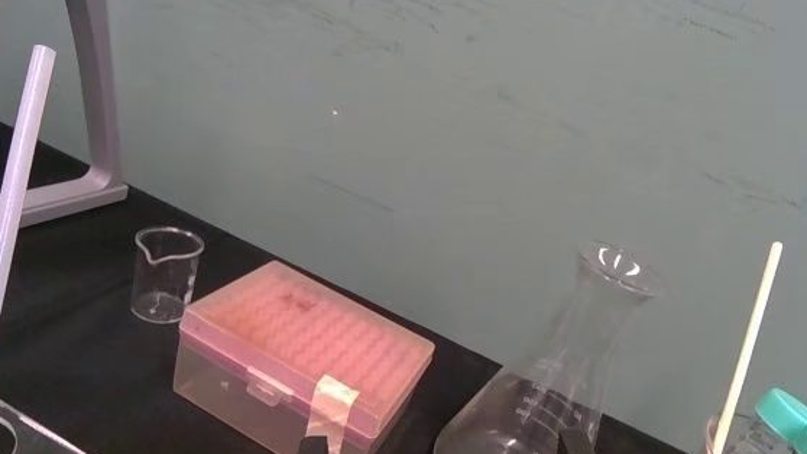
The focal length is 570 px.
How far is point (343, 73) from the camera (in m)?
0.670
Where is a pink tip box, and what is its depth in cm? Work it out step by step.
Pixel: (275, 336)
Endpoints: (248, 435), (334, 293)
Span in pixels = sqrt((334 - 248)**2 + (435 - 293)**2) = 166 px
Real span ~ 9.2 cm
Distance from the camera = focal length * real span / span in pixels = 570 * 9.2 / 166 = 31.6 cm
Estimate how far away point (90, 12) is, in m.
0.367
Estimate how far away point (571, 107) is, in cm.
60.2
